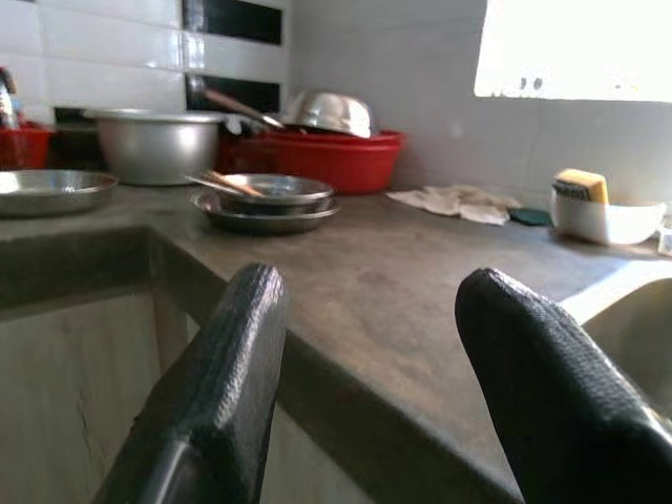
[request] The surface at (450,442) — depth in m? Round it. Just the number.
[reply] 0.21
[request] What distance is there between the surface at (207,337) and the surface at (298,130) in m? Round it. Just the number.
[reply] 0.75
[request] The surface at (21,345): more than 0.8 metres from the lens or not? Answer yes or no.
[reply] No
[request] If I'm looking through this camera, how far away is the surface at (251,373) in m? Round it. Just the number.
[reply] 0.07
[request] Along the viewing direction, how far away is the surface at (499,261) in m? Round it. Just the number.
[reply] 0.50
